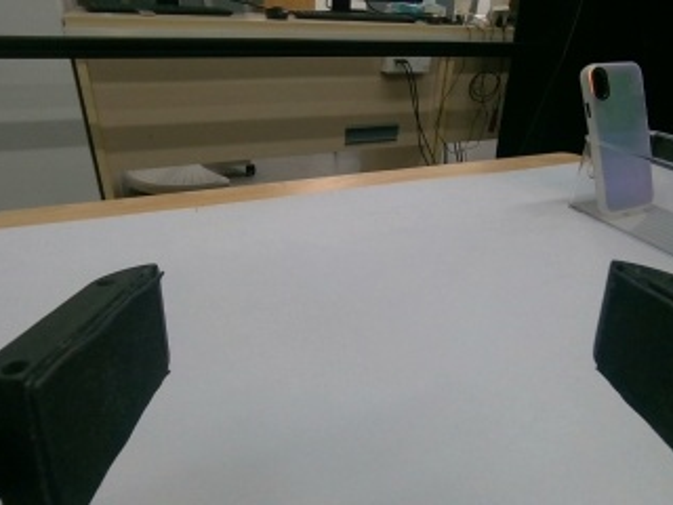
Operator: ok so the spot at <1, 283> and the spot at <129, 112>, which one is further away from the camera in this shot
A. the spot at <129, 112>
B. the spot at <1, 283>
Robot: A.
Operator: What's the depth to the spot at <87, 198>?
A. 1.33 meters
B. 0.28 meters
C. 0.13 meters
D. 0.61 meters
Robot: A.
Operator: i need the depth for the spot at <577, 192>
A. 0.31 meters
B. 0.70 meters
C. 0.46 meters
D. 1.07 meters
Robot: C.
Operator: Find the distance between the spot at <85, 104> and the camera.
A. 1.23 meters
B. 0.37 meters
C. 0.67 meters
Robot: A.
